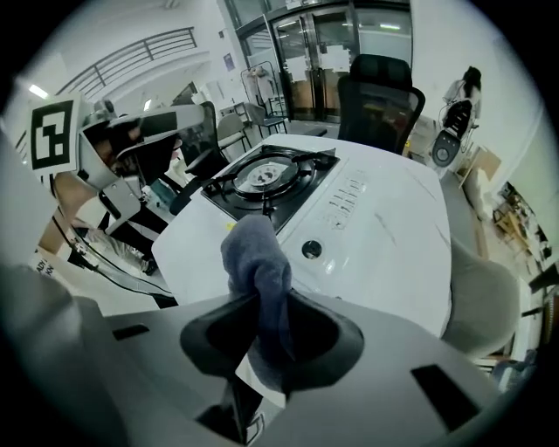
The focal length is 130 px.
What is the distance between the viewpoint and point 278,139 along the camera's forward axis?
523mm

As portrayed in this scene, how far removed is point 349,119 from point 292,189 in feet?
2.883

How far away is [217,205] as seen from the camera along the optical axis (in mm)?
223

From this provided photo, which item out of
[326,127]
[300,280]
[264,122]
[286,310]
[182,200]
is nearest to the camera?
[286,310]

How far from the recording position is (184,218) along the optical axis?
355mm

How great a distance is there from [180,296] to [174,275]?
0.189ft

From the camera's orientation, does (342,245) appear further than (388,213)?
No

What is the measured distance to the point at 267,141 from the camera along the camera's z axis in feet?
1.731

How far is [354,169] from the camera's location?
0.653 feet

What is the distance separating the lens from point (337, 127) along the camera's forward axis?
88.14 inches

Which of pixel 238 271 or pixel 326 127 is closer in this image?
pixel 238 271

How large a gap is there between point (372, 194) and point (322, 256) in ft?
0.793

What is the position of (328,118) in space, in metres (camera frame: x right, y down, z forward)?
(1.168, -2.410, 2.332)

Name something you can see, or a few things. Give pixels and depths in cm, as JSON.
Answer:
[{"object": "cloth", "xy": [258, 261], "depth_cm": 9.8}, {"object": "stove", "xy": [272, 182], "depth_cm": 22.5}]

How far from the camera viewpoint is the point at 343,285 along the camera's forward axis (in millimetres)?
183

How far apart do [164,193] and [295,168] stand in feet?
8.653

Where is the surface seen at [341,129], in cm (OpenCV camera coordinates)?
(43.4, -65.1, 71.5)

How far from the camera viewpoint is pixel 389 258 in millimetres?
185
